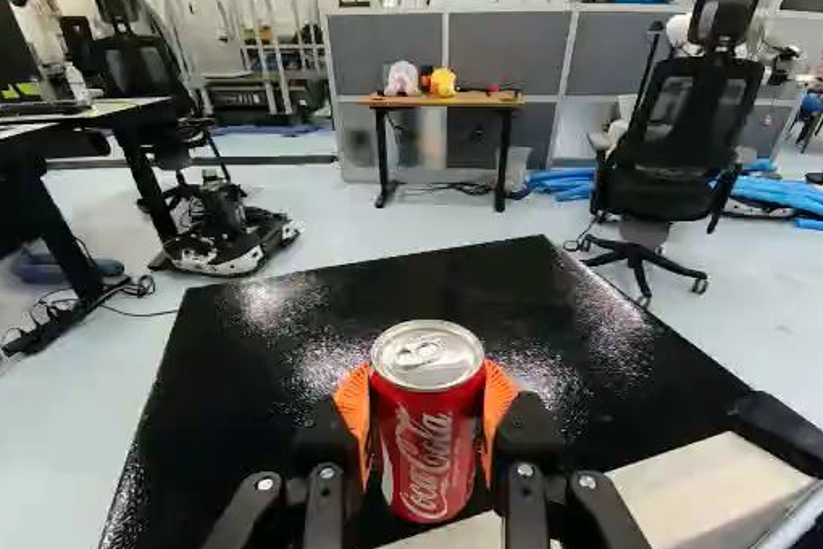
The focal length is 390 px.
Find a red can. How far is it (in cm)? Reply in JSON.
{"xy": [428, 362], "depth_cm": 18.0}
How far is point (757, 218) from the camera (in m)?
2.62
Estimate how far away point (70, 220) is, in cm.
277.2
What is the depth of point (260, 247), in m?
2.07
